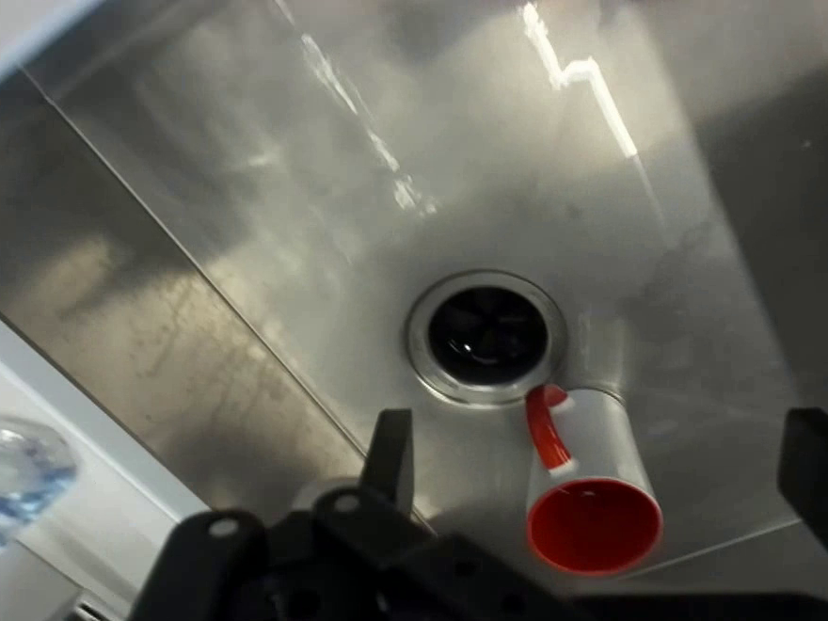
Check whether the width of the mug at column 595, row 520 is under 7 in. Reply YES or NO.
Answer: YES.
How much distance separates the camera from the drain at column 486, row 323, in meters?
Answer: 0.508 m.
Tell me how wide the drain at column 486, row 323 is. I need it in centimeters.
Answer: 11.3 cm.
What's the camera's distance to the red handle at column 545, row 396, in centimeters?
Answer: 47.2 cm.
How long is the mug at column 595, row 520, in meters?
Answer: 0.130 m.
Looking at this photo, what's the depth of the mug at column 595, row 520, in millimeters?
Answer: 472 mm.
